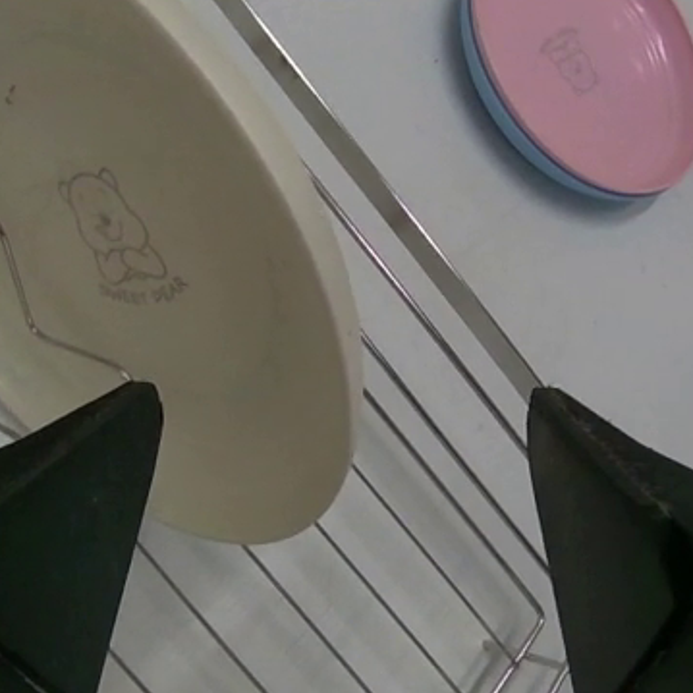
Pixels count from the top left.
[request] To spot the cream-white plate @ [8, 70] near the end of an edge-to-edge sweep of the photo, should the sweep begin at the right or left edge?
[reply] right
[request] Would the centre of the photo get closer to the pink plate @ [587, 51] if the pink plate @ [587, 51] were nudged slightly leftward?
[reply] yes
